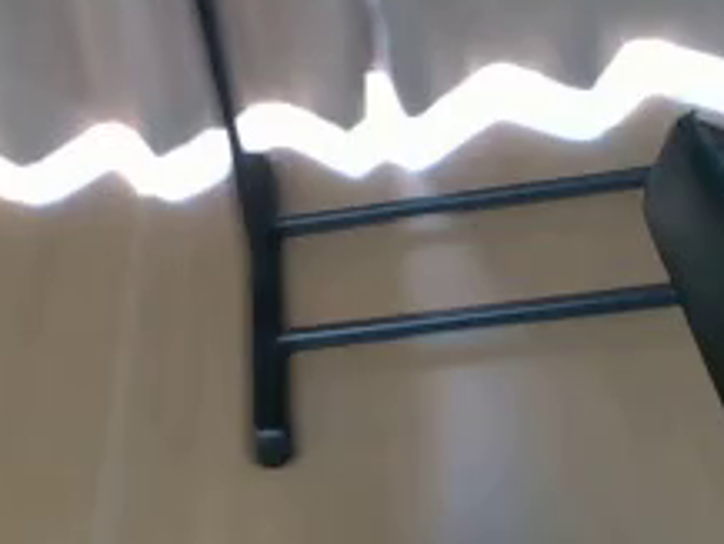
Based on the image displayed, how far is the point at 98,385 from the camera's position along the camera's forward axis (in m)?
1.01

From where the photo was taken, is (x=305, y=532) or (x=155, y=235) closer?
(x=305, y=532)

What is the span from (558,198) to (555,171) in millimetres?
41

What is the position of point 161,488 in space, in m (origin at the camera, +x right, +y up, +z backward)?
(-0.172, -0.184, -0.935)

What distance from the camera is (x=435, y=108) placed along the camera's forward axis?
1.22 metres

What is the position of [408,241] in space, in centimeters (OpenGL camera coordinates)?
(4.0, 3.1, -109.5)

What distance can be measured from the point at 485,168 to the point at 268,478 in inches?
16.13

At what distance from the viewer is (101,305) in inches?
42.56

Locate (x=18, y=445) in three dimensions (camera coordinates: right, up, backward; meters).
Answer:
(-0.314, -0.158, -0.978)

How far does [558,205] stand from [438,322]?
182 mm

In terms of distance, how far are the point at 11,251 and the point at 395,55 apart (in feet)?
1.51

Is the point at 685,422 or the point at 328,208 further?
the point at 328,208

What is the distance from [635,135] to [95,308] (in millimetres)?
569

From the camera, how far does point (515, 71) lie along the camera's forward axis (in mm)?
1226

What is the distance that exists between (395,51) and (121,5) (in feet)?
0.96

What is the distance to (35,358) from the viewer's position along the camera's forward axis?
1043mm

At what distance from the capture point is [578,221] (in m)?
1.09

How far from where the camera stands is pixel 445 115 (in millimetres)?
1211

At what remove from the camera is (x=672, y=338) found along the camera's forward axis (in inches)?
39.11

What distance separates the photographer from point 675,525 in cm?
87.3
